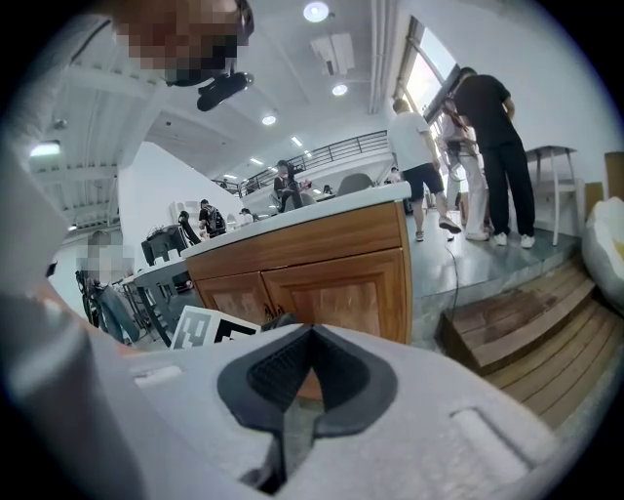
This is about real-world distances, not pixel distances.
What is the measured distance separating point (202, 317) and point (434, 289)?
89.7cm

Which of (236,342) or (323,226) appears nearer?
(236,342)

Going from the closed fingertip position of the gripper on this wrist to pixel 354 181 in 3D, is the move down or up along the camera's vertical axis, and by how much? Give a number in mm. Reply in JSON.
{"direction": "up", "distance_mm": 675}

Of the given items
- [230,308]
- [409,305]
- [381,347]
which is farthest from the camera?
[230,308]

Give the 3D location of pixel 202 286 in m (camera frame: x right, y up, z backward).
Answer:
(-0.340, -0.110, -0.381)

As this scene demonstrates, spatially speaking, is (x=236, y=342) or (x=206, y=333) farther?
(x=206, y=333)

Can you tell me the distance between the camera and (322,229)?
0.819ft

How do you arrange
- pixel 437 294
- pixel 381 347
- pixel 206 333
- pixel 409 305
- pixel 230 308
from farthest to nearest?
pixel 437 294
pixel 230 308
pixel 409 305
pixel 206 333
pixel 381 347

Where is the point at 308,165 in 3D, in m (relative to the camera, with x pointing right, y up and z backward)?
(-0.222, 3.689, -5.874)

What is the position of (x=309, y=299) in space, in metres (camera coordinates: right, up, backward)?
(-0.009, -0.101, -0.295)

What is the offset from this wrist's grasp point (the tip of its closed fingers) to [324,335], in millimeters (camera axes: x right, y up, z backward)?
(14, -4, 16)

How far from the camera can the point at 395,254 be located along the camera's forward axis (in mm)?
223

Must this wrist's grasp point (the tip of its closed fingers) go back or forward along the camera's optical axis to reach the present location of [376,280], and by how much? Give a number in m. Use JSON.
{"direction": "forward", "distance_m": 0.138}

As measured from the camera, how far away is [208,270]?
1.164 feet

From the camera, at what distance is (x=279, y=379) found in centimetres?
6.9

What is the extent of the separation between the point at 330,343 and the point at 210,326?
0.13 metres

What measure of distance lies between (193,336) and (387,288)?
0.29 metres

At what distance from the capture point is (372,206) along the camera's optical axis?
220 millimetres

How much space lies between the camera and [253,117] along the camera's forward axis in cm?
382.0

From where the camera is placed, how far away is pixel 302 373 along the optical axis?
0.09 m

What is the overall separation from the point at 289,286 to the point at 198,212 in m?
4.46

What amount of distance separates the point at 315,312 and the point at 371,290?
12.8 centimetres

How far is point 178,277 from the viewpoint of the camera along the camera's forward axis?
1.78m

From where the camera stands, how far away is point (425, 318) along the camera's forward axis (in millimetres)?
614

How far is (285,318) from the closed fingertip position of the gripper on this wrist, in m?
0.18

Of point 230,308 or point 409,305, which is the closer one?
point 409,305

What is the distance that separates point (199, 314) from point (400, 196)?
0.32 m
